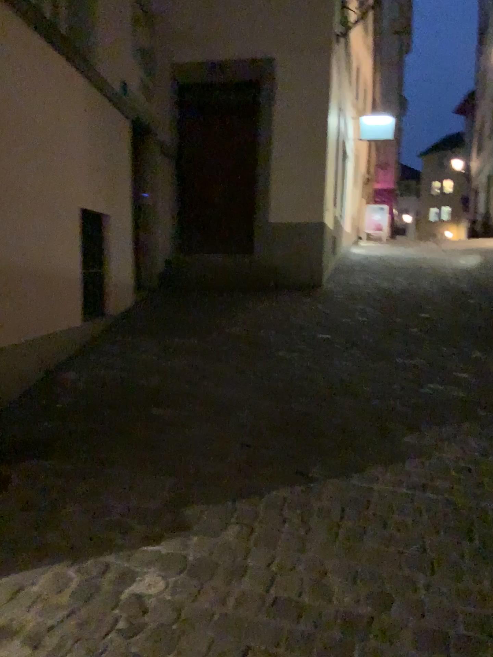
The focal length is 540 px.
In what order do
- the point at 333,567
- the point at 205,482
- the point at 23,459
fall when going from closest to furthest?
the point at 333,567 < the point at 205,482 < the point at 23,459

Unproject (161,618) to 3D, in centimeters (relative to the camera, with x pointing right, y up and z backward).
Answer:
(-25, -91, -165)

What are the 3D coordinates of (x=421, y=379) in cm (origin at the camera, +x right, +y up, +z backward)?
(119, -40, -367)

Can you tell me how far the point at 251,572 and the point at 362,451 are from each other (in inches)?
40.1

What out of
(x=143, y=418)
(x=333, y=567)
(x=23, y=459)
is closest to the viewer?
(x=333, y=567)

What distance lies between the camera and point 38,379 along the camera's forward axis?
11.8 feet

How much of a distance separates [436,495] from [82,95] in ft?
13.6

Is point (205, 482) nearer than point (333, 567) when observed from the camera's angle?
No

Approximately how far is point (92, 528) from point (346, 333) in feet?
10.4

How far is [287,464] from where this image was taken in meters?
2.55

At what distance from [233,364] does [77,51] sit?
9.16 feet

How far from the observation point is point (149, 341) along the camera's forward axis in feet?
14.7

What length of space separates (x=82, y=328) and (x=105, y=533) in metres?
2.97

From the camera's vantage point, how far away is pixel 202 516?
7.05 feet

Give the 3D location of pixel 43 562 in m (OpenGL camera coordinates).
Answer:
(-0.70, -0.83, -1.88)

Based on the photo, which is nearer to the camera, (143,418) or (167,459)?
(167,459)

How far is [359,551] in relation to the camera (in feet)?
6.37

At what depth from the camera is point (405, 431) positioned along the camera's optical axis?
2900 mm

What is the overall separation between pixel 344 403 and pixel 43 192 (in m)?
2.52

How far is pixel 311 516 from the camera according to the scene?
215 cm

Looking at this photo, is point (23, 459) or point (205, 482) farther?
point (23, 459)

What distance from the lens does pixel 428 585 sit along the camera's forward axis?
1.79 meters

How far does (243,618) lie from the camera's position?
5.45 feet
